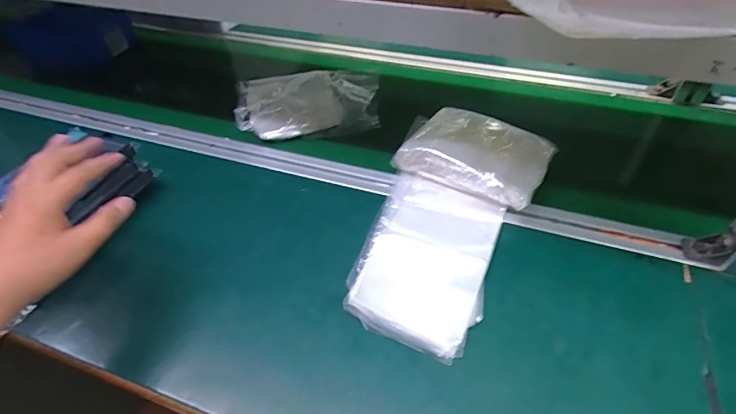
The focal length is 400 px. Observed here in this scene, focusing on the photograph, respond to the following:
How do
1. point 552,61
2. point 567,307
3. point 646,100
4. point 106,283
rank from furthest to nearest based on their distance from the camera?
point 552,61 → point 646,100 → point 106,283 → point 567,307

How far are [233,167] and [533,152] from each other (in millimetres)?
394

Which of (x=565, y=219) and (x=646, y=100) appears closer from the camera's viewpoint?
(x=565, y=219)

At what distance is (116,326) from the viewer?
470mm

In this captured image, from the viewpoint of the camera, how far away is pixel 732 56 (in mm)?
323

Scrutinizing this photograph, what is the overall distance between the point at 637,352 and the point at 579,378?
63 millimetres

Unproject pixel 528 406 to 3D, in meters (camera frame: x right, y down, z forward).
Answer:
(0.134, 0.166, 0.338)

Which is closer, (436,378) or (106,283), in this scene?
(436,378)

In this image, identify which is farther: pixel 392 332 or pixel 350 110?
pixel 350 110

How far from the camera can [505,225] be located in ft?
1.524

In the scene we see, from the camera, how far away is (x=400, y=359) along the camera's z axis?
367mm

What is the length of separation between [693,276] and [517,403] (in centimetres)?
23.9

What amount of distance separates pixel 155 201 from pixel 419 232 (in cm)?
33.4

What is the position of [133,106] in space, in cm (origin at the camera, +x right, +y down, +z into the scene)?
(-42.4, -18.2, 73.2)

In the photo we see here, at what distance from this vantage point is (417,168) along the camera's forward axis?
20.29 inches

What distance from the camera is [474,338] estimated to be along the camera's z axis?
37.2cm

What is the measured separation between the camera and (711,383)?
0.341m

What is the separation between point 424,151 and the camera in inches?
19.79

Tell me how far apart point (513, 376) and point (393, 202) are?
0.230 meters

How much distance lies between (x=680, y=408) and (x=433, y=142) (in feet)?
1.155

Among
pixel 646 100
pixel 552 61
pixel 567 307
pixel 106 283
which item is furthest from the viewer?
pixel 552 61

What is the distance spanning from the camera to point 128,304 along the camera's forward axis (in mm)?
470

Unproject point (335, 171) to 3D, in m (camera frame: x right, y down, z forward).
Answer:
(-0.045, -0.049, 0.560)
